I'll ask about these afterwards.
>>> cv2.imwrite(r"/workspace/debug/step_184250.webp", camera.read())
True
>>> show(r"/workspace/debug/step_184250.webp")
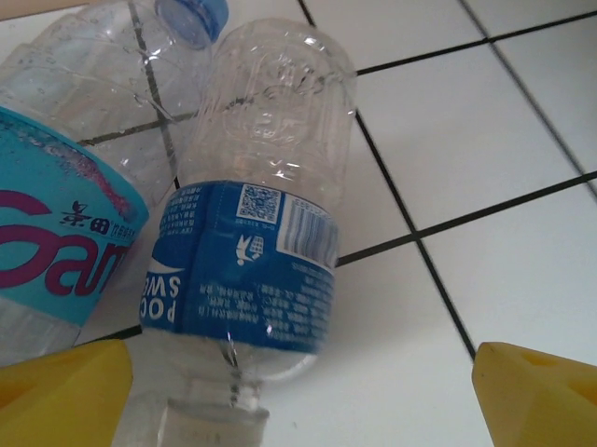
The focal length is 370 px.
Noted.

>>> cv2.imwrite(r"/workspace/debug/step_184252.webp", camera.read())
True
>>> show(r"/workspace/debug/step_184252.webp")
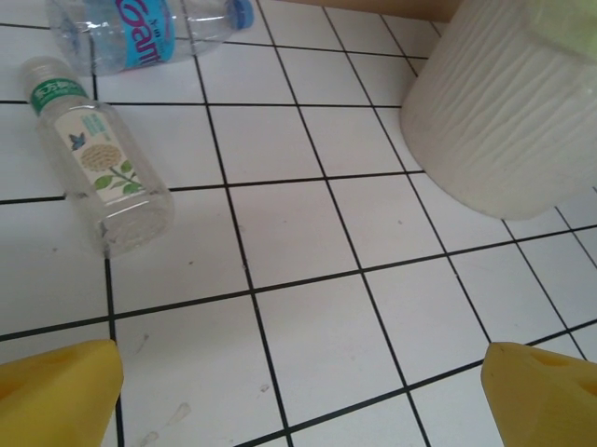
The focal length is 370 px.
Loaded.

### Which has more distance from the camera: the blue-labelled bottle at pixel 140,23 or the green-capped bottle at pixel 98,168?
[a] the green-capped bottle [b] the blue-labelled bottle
[b] the blue-labelled bottle

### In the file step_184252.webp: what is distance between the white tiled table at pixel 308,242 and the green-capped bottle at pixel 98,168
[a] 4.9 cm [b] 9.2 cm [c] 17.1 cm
[c] 17.1 cm

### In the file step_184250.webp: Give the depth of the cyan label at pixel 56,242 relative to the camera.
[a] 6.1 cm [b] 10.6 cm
[b] 10.6 cm

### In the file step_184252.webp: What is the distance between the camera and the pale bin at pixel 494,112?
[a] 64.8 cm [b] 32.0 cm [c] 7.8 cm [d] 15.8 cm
[b] 32.0 cm

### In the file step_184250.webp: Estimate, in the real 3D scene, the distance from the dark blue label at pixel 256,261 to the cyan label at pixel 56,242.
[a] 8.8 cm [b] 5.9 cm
[b] 5.9 cm

